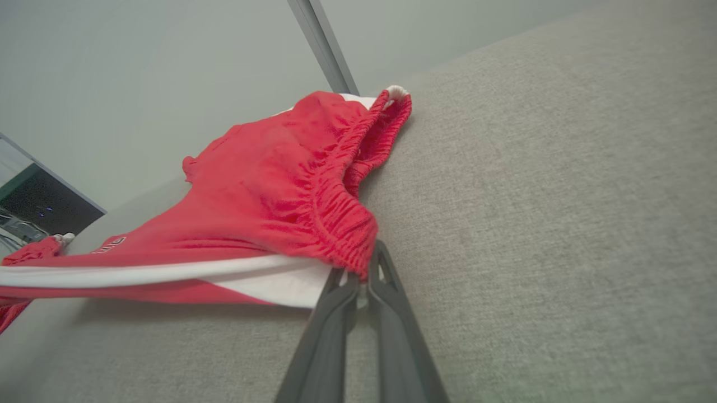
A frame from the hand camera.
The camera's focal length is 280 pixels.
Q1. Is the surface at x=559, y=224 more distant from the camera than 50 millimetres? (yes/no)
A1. yes

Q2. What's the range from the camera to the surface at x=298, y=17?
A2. The depth is 544 millimetres.

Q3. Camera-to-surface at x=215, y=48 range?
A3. Maybe 595 millimetres.

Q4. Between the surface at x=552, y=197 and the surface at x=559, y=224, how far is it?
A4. Best guess: 16 millimetres.

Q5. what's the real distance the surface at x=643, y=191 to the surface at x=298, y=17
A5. roughly 637 millimetres

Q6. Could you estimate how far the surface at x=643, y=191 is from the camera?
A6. Looks like 108 millimetres.

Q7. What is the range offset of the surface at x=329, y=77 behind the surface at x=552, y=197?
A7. Approximately 504 millimetres.

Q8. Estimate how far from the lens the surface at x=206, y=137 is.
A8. The depth is 761 millimetres.

